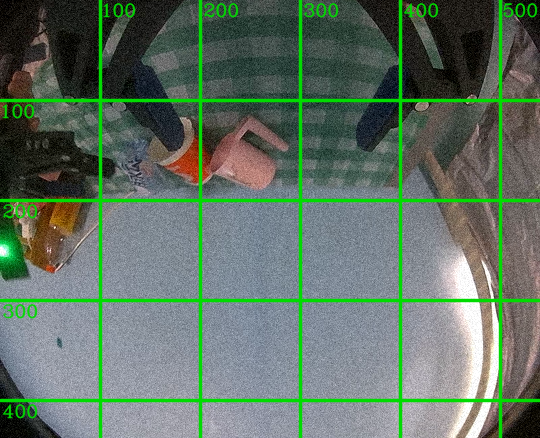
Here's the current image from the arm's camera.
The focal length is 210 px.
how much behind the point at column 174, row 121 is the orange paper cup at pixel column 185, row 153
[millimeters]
Depth difference is 185 mm.
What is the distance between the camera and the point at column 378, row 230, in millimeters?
Close to 421 mm.
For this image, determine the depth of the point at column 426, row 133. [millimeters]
The point at column 426, row 133 sits about 301 mm away.
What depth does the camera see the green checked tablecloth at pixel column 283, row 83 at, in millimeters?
Estimated at 252 mm.
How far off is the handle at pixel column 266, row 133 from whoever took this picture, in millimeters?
It's about 316 mm away.
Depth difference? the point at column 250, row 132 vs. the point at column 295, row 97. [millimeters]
Approximately 60 mm.
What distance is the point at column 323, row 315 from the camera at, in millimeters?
Its depth is about 339 mm.
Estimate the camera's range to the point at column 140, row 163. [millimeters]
Roughly 303 mm from the viewpoint.
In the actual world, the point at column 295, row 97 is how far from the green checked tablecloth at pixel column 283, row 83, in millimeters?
About 31 mm, straight-line.
